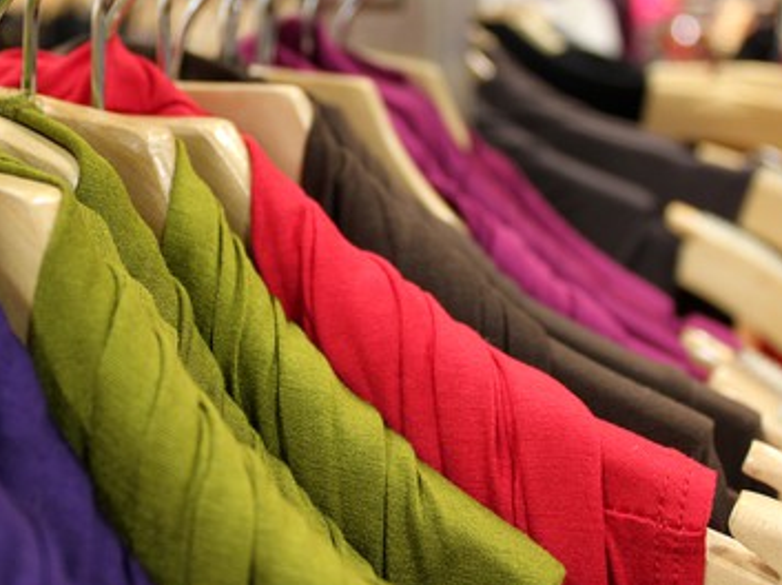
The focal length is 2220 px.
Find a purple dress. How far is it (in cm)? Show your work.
Pixel: (512, 218)
Opposite edges: (286, 23), (690, 364)
Size in the image = √((690 - 286)² + (364 - 23)²) = 529 px
Actual size ≈ 21.7 cm
Distance from the camera = focal length · actual size / size in the image = 2220 · 21.7 / 529 = 91.1 cm
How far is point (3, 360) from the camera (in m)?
0.58
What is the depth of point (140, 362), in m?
0.59
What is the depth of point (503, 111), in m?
1.12
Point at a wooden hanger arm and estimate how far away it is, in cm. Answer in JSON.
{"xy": [778, 127], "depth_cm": 119.4}
